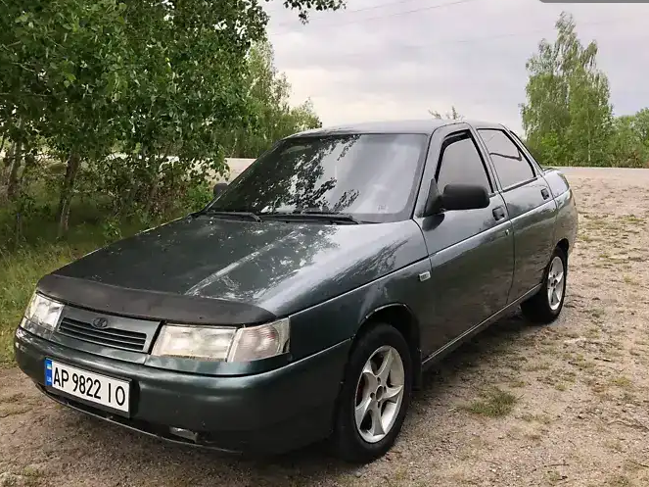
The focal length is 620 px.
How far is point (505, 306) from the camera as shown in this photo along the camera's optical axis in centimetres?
431

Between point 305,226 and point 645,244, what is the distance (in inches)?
262

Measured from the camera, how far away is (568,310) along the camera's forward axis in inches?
224

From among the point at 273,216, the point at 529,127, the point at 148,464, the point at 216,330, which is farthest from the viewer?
the point at 529,127

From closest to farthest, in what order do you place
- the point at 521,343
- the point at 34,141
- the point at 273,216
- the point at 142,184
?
1. the point at 273,216
2. the point at 521,343
3. the point at 34,141
4. the point at 142,184

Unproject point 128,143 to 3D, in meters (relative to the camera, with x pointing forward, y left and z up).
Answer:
(7.38, 2.34, 1.19)

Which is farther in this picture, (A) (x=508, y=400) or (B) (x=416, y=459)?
(A) (x=508, y=400)

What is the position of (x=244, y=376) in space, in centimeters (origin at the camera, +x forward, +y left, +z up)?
(240, 31, -51)

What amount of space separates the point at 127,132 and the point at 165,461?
4.92m

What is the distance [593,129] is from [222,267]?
2087 inches

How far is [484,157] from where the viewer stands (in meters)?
4.35

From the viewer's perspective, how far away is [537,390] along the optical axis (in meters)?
3.91

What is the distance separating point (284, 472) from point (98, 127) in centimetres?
477

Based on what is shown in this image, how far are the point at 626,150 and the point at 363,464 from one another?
47058mm

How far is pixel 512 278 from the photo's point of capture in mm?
4302

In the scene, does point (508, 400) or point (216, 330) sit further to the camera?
point (508, 400)

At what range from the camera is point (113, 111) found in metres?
6.41

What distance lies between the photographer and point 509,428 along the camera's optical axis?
3.40 metres

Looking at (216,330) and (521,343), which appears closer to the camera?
(216,330)

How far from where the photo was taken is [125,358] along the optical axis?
2.58 meters

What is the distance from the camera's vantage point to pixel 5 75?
595 cm

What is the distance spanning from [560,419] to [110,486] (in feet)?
7.87

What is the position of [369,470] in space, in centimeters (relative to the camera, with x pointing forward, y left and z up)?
(297, -21, -108)
